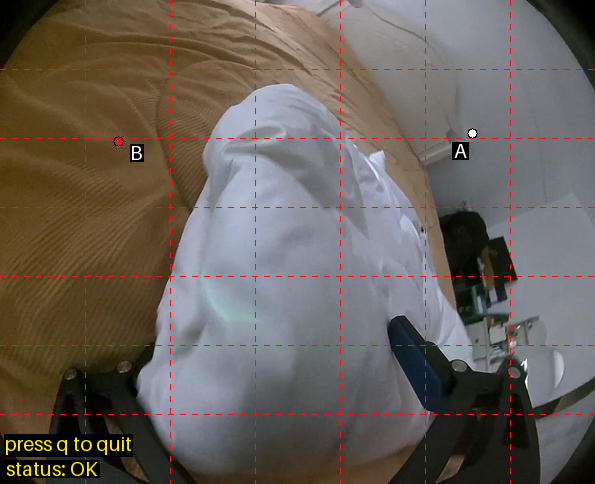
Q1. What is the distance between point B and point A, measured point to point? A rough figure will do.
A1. 7 feet.

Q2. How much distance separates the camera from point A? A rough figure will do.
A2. 4 feet.

